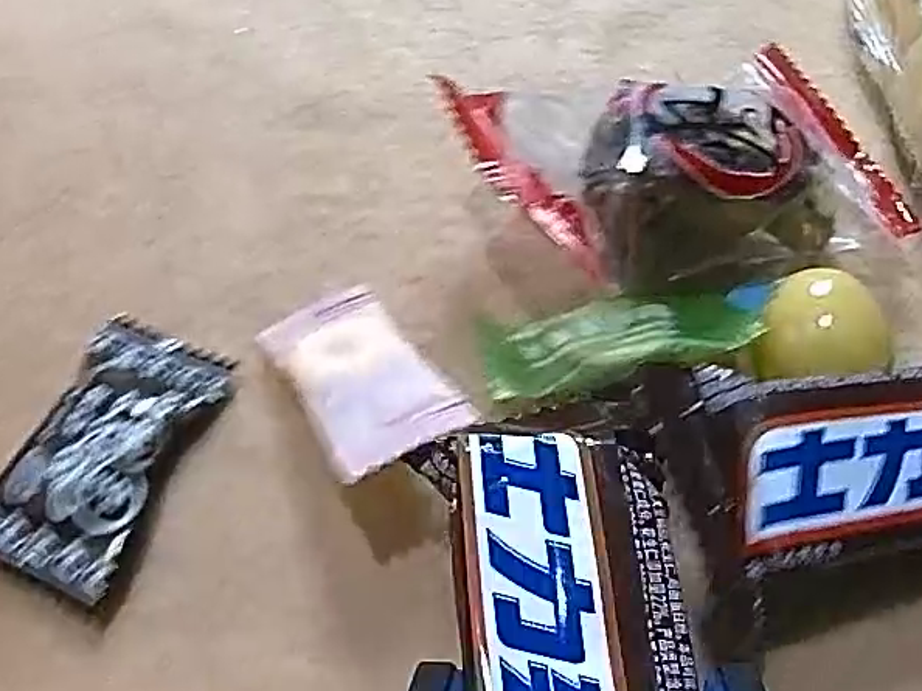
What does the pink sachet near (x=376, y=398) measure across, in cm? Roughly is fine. 2 centimeters
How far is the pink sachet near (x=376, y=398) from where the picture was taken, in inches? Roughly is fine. 6 inches
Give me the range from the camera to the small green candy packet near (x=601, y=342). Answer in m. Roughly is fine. 0.16 meters
